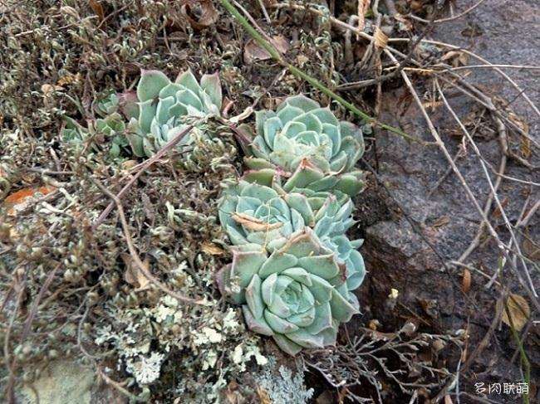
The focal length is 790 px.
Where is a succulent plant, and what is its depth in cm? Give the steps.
Position in the image: (291, 290)
Edges: (233, 262), (349, 318)
Size in pixels = √((349 - 233)² + (318 - 262)²) = 129 px
True size ≈ 7.9 cm
Depth = focal length · true size / size in pixels = 790 · 7.9 / 129 = 48.4 cm
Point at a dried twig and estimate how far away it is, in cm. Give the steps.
Position in the image: (135, 254)
Edges: (92, 179), (190, 304)
Size in pixels = √((190 - 92)² + (304 - 179)²) = 159 px
True size ≈ 9.0 cm
Depth = focal length · true size / size in pixels = 790 · 9.0 / 159 = 44.7 cm
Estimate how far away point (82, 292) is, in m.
0.47
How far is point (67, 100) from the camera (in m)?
0.55
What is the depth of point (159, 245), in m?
0.49
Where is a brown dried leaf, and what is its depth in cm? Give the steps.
Position in the image: (23, 198)
Edges: (4, 206), (53, 187)
Size in pixels = √((53 - 4)² + (206 - 187)²) = 53 px
True size ≈ 3.4 cm
Depth = focal length · true size / size in pixels = 790 · 3.4 / 53 = 50.7 cm
